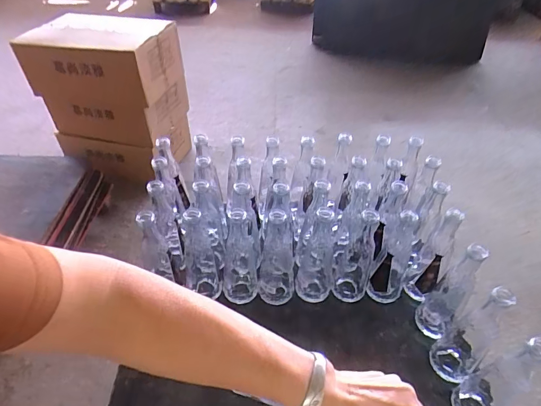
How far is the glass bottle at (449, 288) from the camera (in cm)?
61.6
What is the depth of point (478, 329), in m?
0.538
